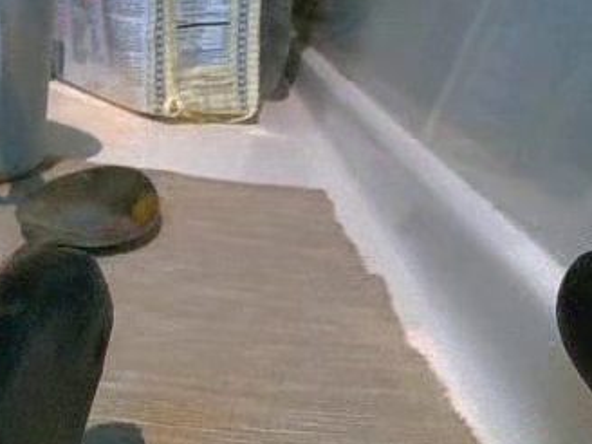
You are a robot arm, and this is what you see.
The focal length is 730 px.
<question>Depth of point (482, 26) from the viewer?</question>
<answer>Depth: 0.239 m.</answer>
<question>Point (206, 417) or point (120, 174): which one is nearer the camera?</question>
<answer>Point (206, 417) is closer to the camera.</answer>
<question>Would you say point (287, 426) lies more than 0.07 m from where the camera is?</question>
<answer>Yes</answer>
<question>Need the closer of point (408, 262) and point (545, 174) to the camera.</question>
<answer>The closer one is point (545, 174).</answer>
